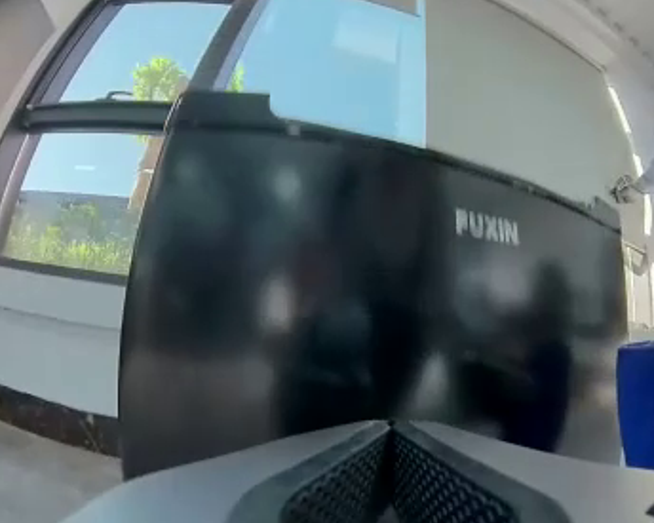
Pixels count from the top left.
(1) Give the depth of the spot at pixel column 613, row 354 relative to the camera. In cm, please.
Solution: Approximately 16.6 centimeters.
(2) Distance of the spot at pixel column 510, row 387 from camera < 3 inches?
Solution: No.
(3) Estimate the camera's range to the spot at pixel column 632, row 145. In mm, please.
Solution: Approximately 1365 millimeters.
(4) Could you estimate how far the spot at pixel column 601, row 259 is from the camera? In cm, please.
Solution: Approximately 17.9 centimeters.
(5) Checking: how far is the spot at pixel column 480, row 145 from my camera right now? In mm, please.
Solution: Approximately 1106 millimeters.
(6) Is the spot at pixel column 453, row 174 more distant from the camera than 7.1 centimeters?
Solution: Yes.
